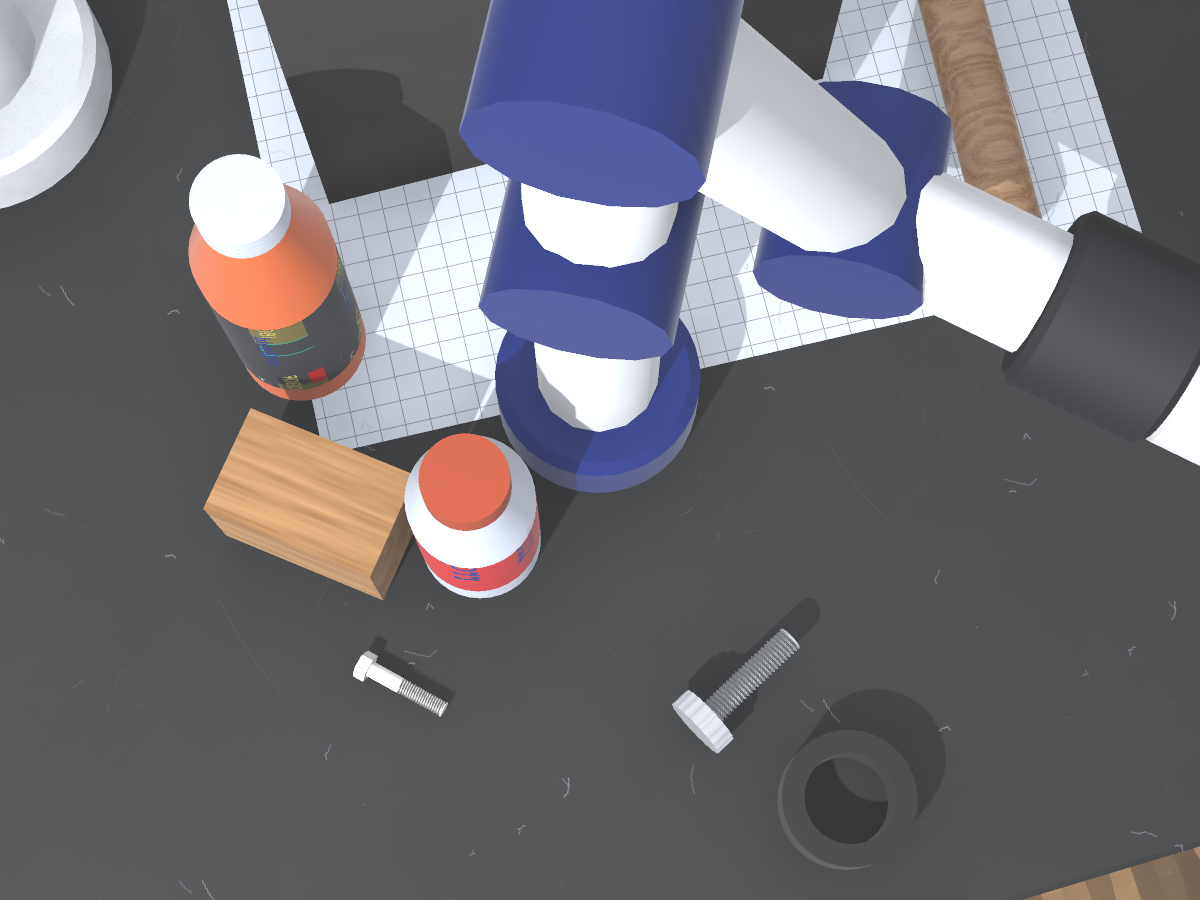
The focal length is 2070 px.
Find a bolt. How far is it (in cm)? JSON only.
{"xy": [732, 692], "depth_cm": 74.2}
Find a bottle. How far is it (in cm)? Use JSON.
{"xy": [474, 515], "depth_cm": 67.2}
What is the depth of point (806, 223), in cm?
61.4
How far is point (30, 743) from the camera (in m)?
0.75
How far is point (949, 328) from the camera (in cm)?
79.2
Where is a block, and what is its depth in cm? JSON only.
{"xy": [313, 503], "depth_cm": 72.7}
